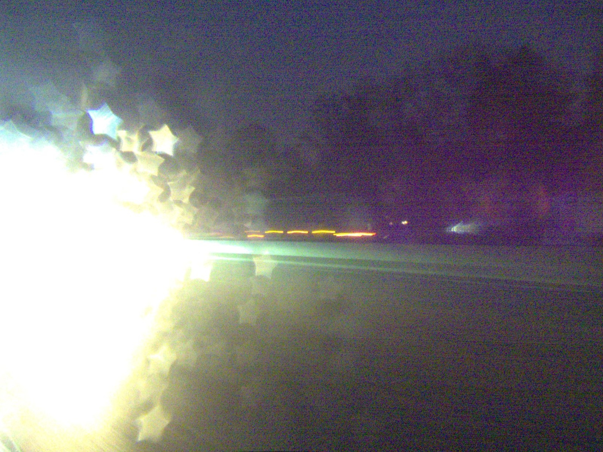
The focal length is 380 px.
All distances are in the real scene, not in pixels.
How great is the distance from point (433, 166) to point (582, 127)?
17.4 meters

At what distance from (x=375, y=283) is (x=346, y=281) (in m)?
0.81

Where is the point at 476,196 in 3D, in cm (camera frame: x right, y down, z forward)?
(1812, -301, 4039)

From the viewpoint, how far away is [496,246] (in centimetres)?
1110

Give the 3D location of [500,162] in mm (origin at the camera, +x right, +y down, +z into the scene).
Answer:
(22164, -6872, 43610)

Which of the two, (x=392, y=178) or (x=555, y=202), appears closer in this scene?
(x=555, y=202)

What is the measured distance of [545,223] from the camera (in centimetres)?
3323

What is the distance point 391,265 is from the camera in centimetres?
1286

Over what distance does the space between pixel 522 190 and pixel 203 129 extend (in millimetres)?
42968

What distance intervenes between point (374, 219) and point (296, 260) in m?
13.4

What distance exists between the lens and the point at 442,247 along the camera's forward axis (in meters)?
12.0

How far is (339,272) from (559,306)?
668 centimetres

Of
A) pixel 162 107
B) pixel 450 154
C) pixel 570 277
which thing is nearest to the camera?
pixel 162 107

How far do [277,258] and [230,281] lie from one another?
17.8 feet

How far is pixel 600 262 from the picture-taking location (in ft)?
31.6

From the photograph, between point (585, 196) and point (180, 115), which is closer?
point (180, 115)

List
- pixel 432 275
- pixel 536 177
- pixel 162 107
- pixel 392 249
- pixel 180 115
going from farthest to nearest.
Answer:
1. pixel 536 177
2. pixel 392 249
3. pixel 432 275
4. pixel 180 115
5. pixel 162 107

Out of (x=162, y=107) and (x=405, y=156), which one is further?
(x=405, y=156)

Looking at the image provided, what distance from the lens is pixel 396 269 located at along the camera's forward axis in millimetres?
12696

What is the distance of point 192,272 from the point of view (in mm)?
13177

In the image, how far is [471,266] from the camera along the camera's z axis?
11.4 m

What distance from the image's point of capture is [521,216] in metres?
36.5

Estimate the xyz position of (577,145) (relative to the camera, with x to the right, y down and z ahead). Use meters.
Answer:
(26.58, -7.60, 38.14)
